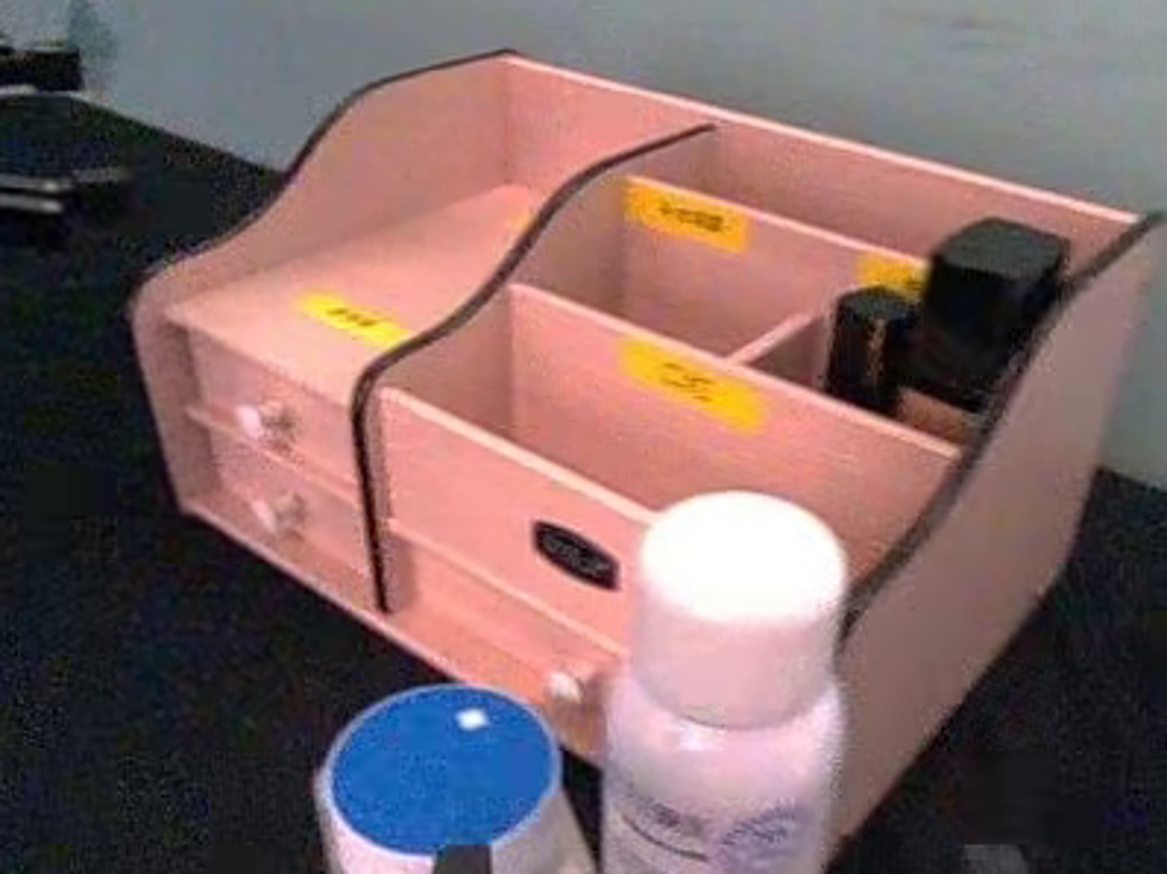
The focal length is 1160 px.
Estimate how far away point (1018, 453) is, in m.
0.315
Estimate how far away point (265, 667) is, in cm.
36.9
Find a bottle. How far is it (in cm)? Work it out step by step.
Pixel: (722, 813)
Opposite edges: (602, 797), (830, 813)
Size in the image = sqrt((830 - 602)^2 + (813 - 797)^2) = 229 px
Actual size: about 4.2 cm
Distance from the camera = focal length * actual size / size in the image = 1160 * 4.2 / 229 = 21.3 cm
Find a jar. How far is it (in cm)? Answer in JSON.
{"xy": [447, 813], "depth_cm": 25.6}
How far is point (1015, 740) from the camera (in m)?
0.358
